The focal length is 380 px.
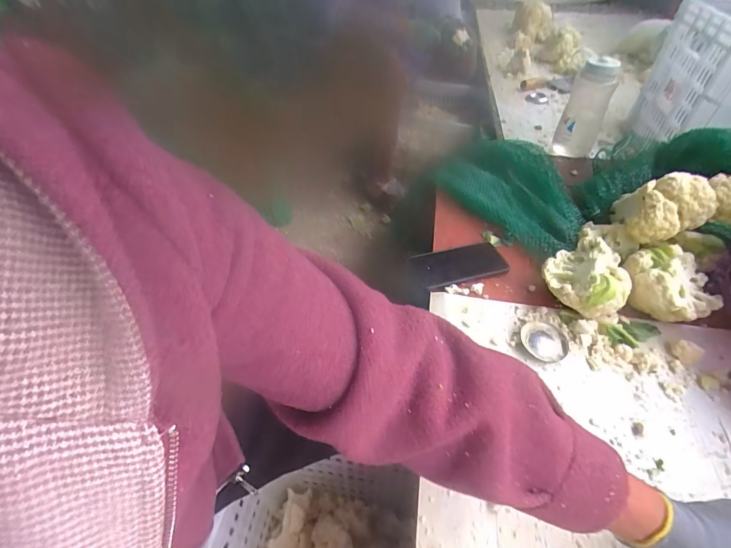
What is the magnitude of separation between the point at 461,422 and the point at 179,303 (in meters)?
0.19

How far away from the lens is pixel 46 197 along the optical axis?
4.35 inches

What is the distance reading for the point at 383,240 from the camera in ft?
4.39

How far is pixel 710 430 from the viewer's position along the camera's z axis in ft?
1.50

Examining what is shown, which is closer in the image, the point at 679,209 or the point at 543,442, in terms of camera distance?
the point at 543,442

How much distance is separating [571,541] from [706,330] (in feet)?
1.29

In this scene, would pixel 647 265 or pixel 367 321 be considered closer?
pixel 367 321

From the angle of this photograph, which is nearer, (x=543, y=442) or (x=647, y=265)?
(x=543, y=442)

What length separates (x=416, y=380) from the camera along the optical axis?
255mm

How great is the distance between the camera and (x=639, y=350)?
0.52 m

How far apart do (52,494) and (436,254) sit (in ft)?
1.93

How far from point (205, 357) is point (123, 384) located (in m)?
0.04

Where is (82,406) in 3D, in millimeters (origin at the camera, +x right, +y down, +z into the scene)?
(-98, 46, 131)

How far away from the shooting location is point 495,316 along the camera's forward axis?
0.57 metres

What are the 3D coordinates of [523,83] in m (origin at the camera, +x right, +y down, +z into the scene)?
(0.466, -0.561, 1.120)

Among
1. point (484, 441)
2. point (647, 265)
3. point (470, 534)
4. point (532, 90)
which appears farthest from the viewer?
point (532, 90)

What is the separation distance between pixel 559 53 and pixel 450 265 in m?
1.00

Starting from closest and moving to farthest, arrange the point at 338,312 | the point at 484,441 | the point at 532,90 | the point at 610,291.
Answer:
the point at 338,312, the point at 484,441, the point at 610,291, the point at 532,90

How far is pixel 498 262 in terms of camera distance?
2.057 feet

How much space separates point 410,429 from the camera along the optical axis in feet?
0.82

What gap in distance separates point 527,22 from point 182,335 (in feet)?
5.36

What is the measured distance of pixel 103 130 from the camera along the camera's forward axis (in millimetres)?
135

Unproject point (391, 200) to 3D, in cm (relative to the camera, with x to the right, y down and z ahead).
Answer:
(8.9, -25.4, 131.7)
